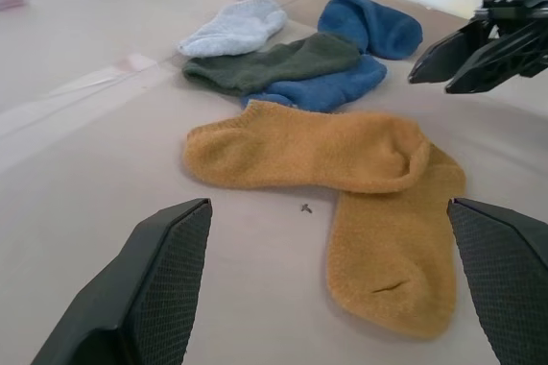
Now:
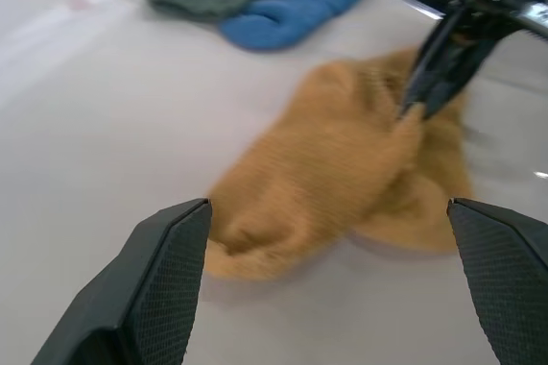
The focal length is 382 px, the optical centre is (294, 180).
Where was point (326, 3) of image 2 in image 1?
[341, 90]
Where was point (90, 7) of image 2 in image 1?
[132, 72]
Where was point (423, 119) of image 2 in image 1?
moved
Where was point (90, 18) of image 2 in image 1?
[131, 82]
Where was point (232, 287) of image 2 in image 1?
[217, 344]
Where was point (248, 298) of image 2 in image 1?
[230, 356]
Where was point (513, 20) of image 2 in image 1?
moved
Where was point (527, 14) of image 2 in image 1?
moved
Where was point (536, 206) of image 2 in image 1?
hidden
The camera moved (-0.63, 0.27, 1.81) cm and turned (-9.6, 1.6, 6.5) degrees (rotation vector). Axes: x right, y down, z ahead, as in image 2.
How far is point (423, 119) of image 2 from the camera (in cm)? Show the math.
Match in image 1: it moved, so can't triangulate
Depth by eye ~ 21.1 cm
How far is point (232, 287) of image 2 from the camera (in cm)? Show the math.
Match in image 1: (217, 344)
Lens distortion: small
With the camera's turn undone = (217, 344) rotated by (9.6, -1.6, -6.5) degrees = (225, 281)
Disparity in x = 225 - 232 = -7 px, too small to triangulate
Depth by eye ~ 16.2 cm
